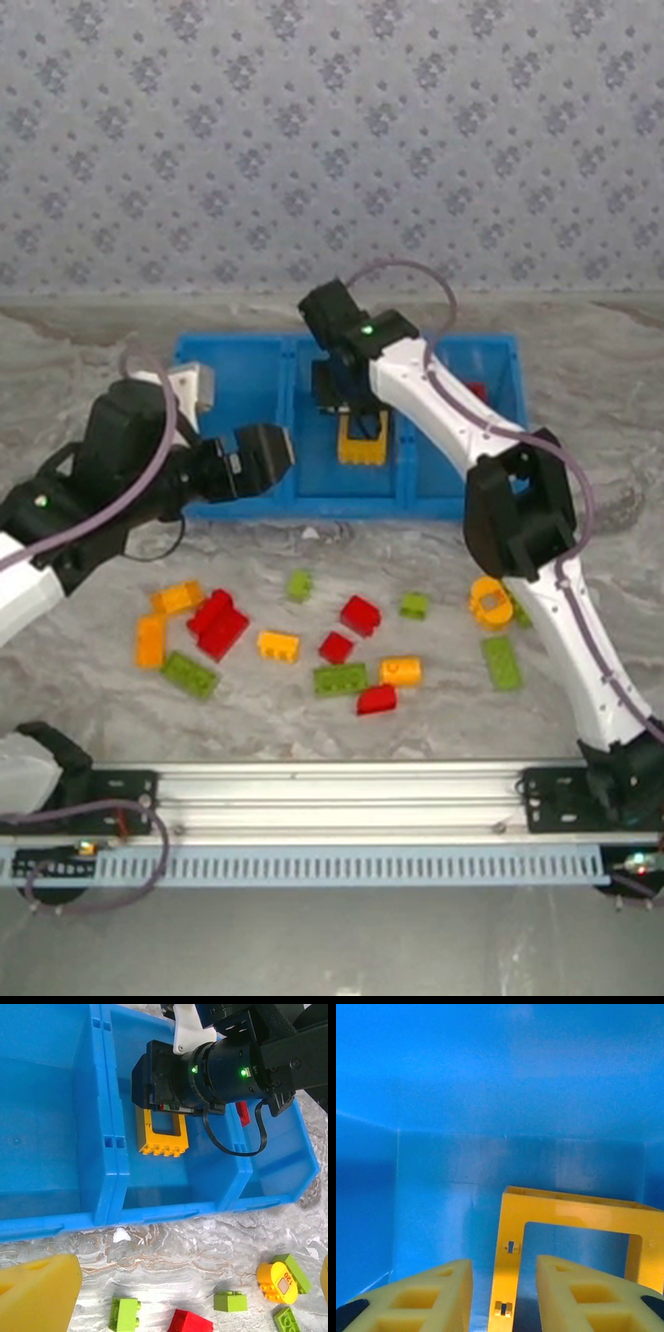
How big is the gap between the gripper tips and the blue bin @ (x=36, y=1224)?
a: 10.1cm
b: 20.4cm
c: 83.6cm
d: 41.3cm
b
